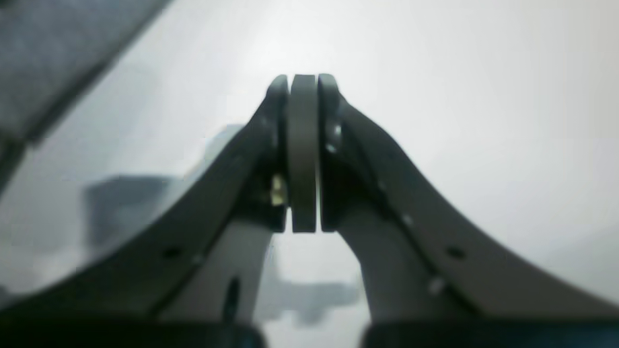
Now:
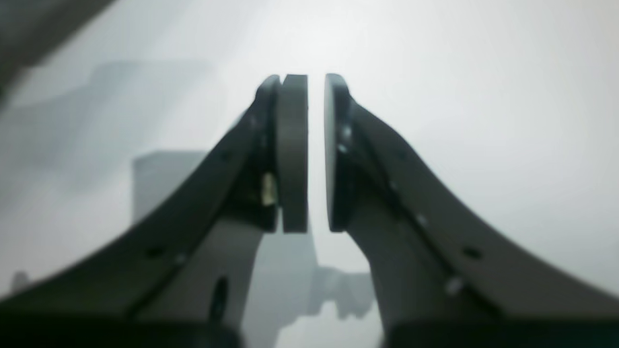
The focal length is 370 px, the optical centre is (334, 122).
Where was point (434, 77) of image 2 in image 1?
hidden
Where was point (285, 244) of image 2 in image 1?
hidden
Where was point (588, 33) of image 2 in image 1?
[501, 97]
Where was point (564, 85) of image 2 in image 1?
[485, 141]
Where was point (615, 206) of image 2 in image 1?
[533, 241]
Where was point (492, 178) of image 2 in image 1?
hidden
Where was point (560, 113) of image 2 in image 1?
[483, 165]
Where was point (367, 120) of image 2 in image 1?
on the gripper
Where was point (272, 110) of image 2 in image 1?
on the gripper
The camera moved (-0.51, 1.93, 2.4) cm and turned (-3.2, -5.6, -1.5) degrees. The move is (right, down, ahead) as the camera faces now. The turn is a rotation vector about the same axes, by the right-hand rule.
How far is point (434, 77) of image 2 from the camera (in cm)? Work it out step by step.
Same point in image 1: hidden, so can't triangulate
Depth by eye ≈ 16.3 cm
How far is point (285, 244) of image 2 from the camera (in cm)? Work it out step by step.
Same point in image 1: hidden, so can't triangulate
Depth by eye ≈ 16.1 cm
